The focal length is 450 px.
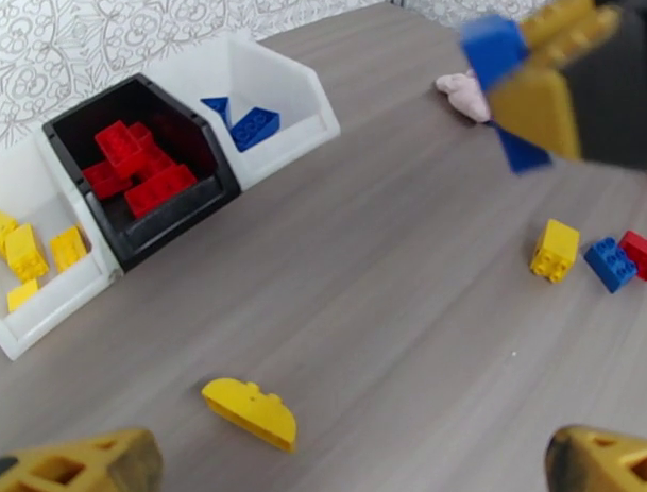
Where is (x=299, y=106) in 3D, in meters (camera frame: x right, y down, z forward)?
(-0.025, -0.141, 0.435)

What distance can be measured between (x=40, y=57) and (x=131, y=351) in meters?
0.383

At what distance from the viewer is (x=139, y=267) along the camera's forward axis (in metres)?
0.350

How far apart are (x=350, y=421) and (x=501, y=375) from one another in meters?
0.117

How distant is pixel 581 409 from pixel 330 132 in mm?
331

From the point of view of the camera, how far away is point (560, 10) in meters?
0.145

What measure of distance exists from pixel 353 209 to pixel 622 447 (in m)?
0.338

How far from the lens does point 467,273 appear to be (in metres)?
0.354

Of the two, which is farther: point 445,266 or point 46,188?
point 46,188

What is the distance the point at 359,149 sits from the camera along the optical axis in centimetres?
44.8

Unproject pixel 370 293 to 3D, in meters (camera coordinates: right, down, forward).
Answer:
(0.036, 0.037, 0.340)

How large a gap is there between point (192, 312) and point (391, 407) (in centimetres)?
16.2

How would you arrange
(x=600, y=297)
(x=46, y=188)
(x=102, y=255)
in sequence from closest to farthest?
(x=102, y=255)
(x=600, y=297)
(x=46, y=188)

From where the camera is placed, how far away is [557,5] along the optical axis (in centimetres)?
14.6

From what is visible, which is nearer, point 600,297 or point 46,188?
point 600,297

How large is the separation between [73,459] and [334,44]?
64.4 centimetres

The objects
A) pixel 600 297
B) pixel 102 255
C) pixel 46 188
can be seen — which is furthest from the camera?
pixel 46 188

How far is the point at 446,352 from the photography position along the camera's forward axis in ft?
1.014

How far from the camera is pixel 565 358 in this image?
30.3 centimetres

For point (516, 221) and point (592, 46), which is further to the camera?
point (516, 221)

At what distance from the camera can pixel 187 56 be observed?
43.3cm

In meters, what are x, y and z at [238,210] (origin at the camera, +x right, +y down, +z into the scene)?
(-0.076, -0.031, 0.392)

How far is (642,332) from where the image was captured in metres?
0.314
